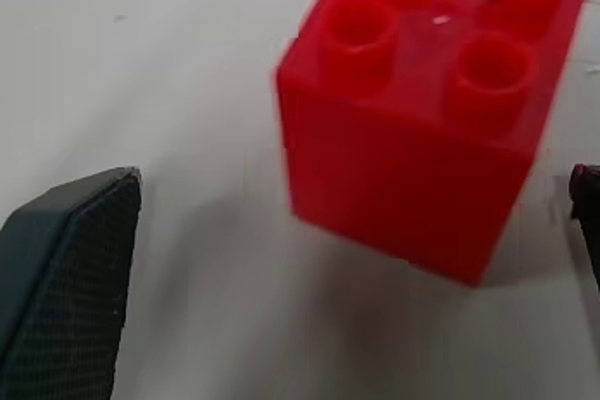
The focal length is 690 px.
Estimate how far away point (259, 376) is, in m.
0.093
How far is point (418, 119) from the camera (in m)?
0.075
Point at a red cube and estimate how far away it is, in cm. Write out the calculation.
Pixel: (419, 73)
Endpoints: (299, 33), (542, 130)
Apparent span = sqrt((542 - 299)**2 + (130 - 33)**2) = 262 px
Actual span ~ 3.0 cm
Distance = focal length * actual span / apparent span = 690 * 3.0 / 262 = 7.9 cm
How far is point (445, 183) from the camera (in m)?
0.081
